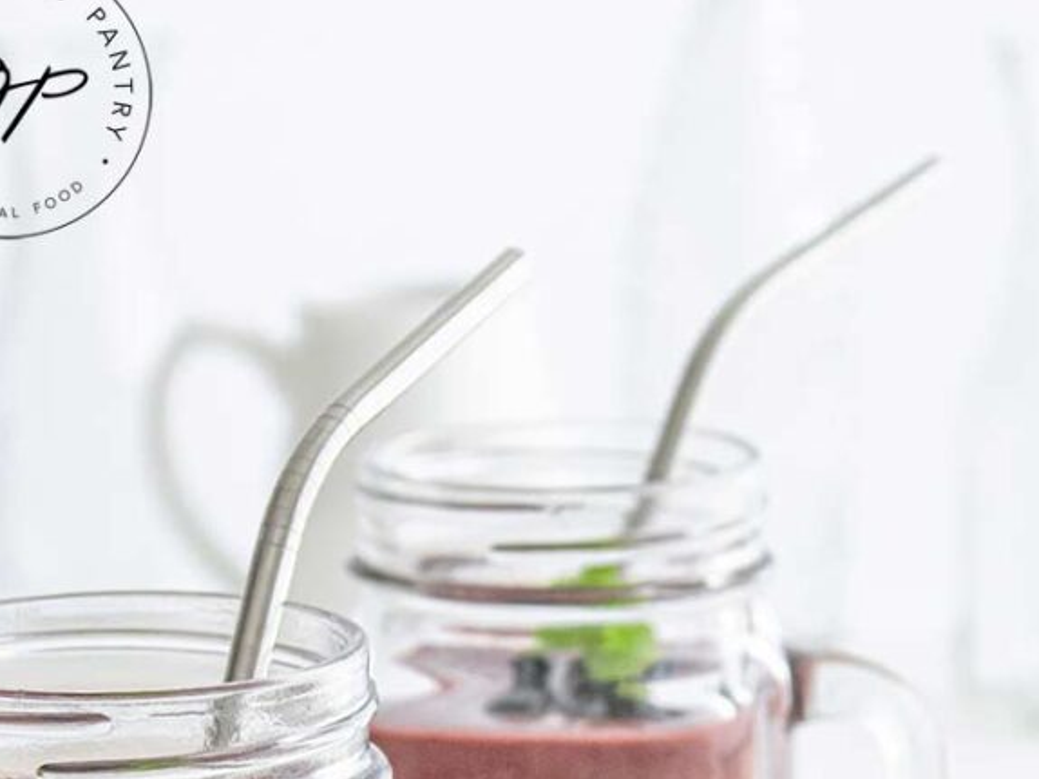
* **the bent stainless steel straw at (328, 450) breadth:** 0.2 inches
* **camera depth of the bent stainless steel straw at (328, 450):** 22.1 inches
